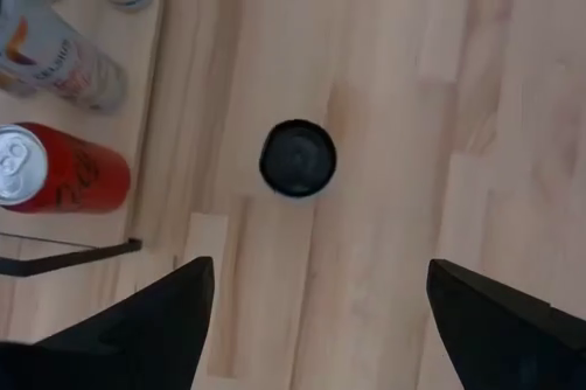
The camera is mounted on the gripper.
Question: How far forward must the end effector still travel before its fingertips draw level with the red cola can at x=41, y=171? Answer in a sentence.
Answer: The red cola can at x=41, y=171 lies ahead of the gripper tips, along the gripper axis, by 14.5 centimeters.

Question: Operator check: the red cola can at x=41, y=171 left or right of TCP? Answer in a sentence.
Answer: To grasp the red cola can at x=41, y=171, the jaws have to slide left.

